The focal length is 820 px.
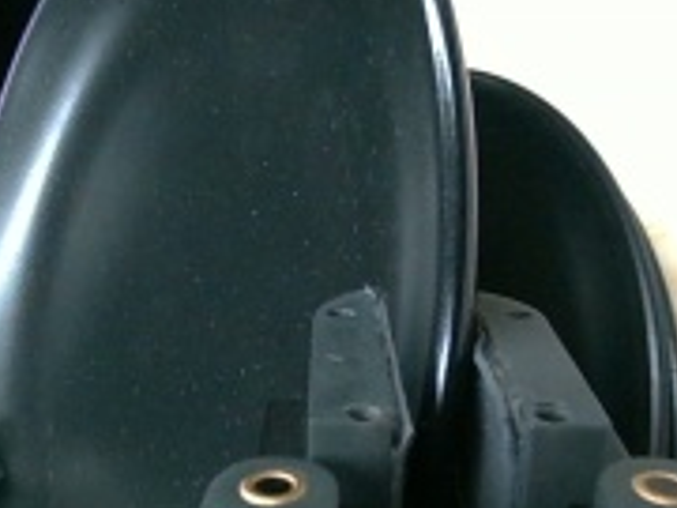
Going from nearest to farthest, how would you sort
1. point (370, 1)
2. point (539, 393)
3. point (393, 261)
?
point (539, 393) < point (393, 261) < point (370, 1)

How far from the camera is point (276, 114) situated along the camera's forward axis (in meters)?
0.18

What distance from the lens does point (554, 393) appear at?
0.251 ft

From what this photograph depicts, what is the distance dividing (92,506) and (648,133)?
0.531 feet

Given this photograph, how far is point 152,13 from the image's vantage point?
0.22 meters

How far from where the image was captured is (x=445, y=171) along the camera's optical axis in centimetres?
9.5

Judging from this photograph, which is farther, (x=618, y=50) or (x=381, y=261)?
(x=618, y=50)

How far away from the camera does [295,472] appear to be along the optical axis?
2.77 inches

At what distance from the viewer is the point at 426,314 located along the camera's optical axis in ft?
0.30

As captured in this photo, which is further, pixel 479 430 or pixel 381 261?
pixel 381 261

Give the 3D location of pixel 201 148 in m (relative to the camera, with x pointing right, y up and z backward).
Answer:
(-0.033, 0.025, -0.202)

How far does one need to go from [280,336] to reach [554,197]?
6.1 centimetres

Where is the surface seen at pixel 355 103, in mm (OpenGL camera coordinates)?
(3, 28, -154)

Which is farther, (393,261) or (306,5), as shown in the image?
(306,5)

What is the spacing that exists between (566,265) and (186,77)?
110 millimetres

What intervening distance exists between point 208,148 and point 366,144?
0.212 feet

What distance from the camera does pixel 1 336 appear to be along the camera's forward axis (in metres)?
0.24

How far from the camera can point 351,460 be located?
7.3 cm

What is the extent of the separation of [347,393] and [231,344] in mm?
100

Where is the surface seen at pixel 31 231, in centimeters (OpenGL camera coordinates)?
(-9.1, 0.6, -24.5)

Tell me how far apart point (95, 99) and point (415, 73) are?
14.9 centimetres

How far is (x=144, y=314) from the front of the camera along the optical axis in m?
0.20

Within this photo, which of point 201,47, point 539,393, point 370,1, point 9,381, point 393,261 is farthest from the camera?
point 9,381
